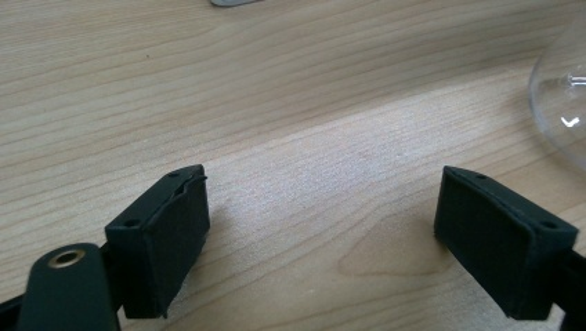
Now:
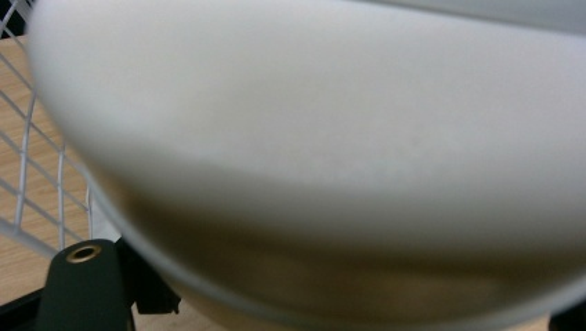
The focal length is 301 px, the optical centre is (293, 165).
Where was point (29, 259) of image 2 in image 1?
out of view
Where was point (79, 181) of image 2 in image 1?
out of view
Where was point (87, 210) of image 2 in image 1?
out of view
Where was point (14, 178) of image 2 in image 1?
out of view
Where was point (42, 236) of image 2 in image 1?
out of view
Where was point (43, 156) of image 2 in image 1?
out of view
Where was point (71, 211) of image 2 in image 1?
out of view
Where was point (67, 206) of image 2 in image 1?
out of view
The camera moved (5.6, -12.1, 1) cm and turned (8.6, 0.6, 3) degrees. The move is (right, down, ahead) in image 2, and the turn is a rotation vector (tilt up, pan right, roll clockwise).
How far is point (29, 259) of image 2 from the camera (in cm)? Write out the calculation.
Match in image 1: out of view, so can't triangulate
Depth ≈ 16.9 cm
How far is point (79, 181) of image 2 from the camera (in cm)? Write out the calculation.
Match in image 1: out of view, so can't triangulate
Depth ≈ 20.3 cm
